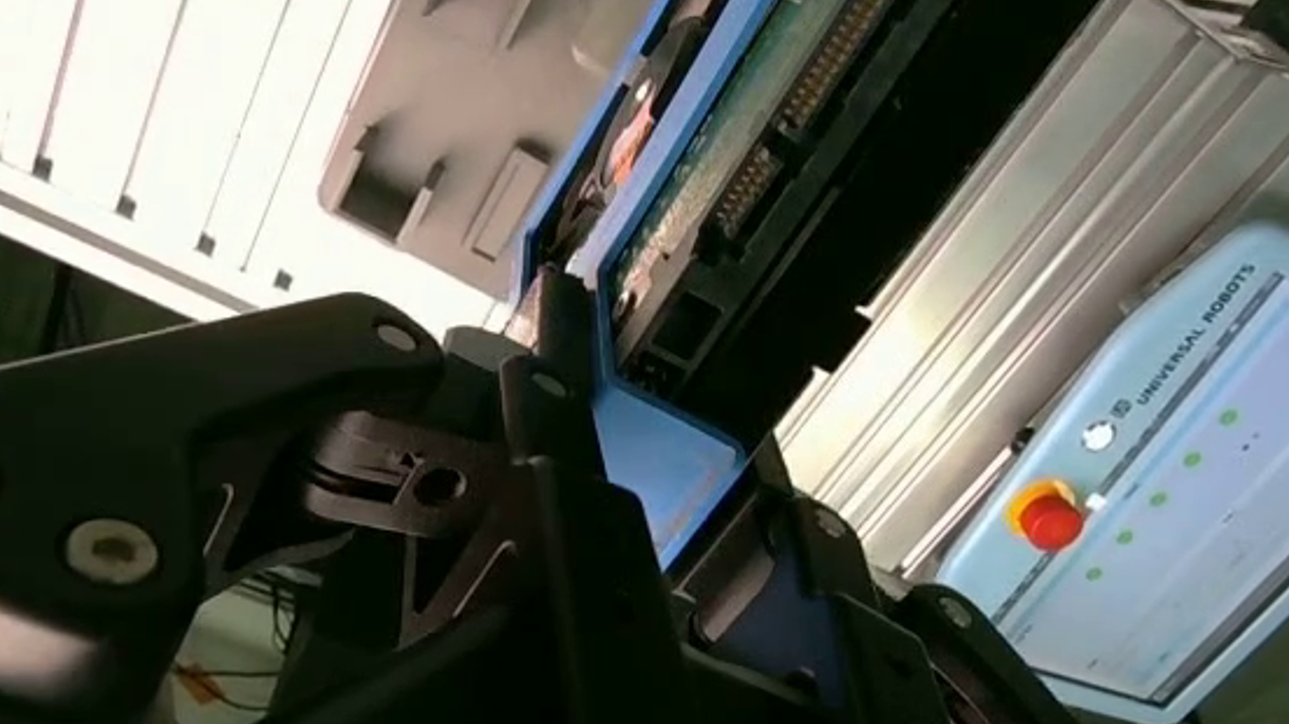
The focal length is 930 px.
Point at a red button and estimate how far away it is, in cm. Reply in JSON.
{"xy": [1051, 521], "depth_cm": 47.6}
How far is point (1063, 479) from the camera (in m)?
0.484
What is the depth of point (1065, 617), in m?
0.544
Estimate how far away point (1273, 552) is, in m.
0.542
